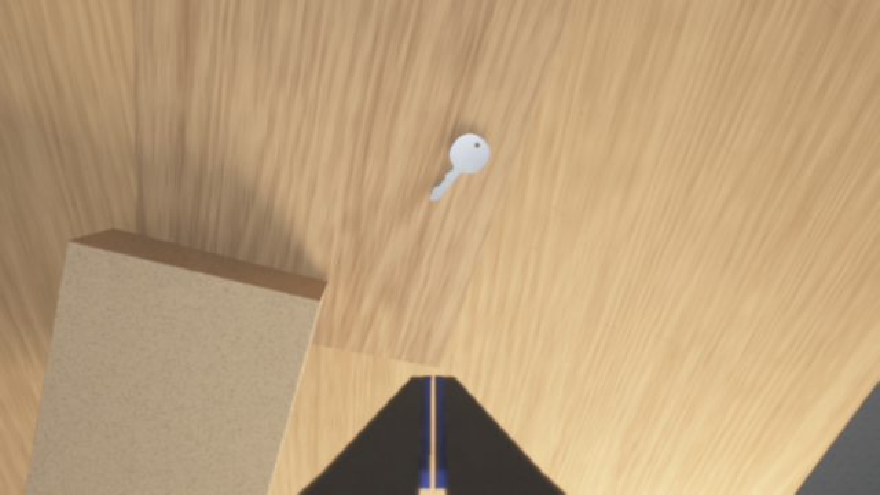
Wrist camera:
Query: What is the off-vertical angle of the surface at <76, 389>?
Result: 74 deg
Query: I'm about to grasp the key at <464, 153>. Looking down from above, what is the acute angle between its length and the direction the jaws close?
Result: 51 deg
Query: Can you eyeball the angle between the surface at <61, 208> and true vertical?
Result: 90 deg
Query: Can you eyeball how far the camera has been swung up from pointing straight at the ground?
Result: 27 deg
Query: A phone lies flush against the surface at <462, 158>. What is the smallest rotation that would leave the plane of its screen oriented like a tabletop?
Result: 0 deg
